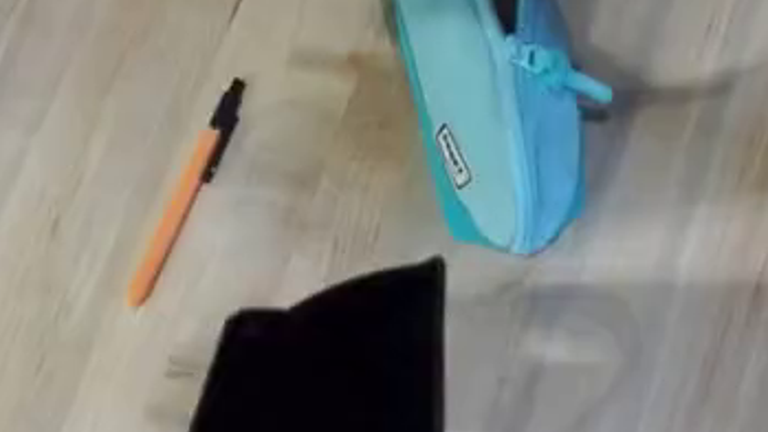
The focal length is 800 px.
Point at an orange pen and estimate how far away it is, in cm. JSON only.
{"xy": [183, 195], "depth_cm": 47.0}
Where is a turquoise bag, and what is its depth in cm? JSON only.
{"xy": [476, 78], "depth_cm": 38.2}
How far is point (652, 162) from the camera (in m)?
0.441
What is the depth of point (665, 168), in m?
0.440
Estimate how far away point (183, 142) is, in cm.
48.2
